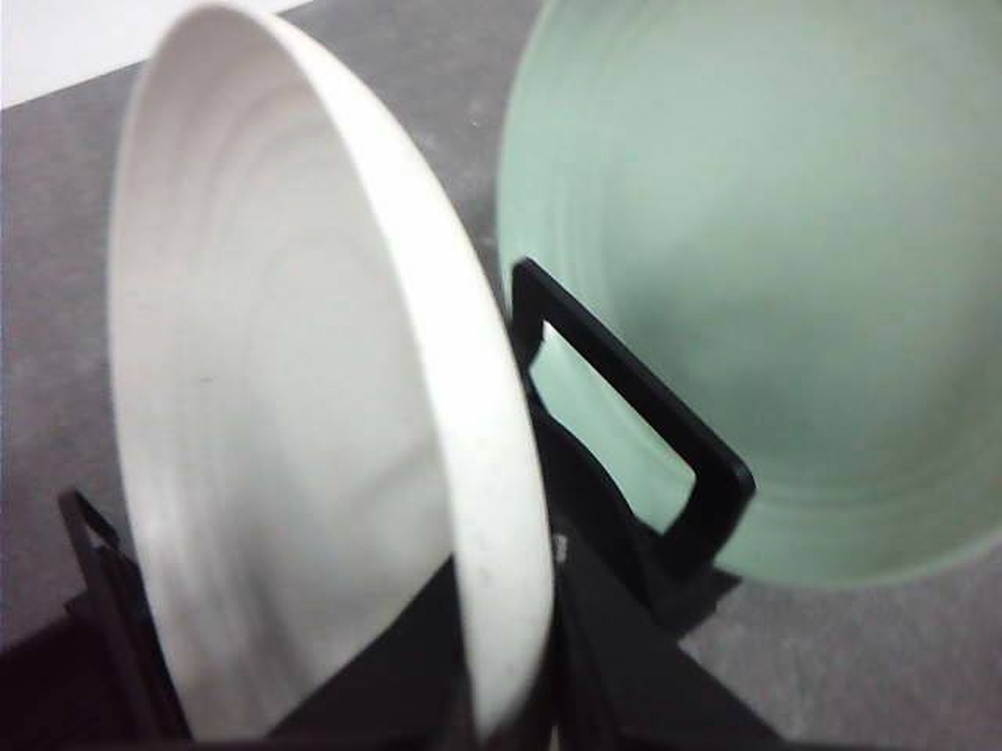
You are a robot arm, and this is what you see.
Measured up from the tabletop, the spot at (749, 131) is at 117 millimeters.
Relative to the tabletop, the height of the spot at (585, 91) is 107 millimeters.
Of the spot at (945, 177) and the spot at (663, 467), the spot at (945, 177) is higher.
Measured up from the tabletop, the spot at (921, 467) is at 79 millimeters.
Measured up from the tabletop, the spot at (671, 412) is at 77 millimeters.
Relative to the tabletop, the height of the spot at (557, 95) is 105 millimeters.
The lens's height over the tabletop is 248 millimeters.
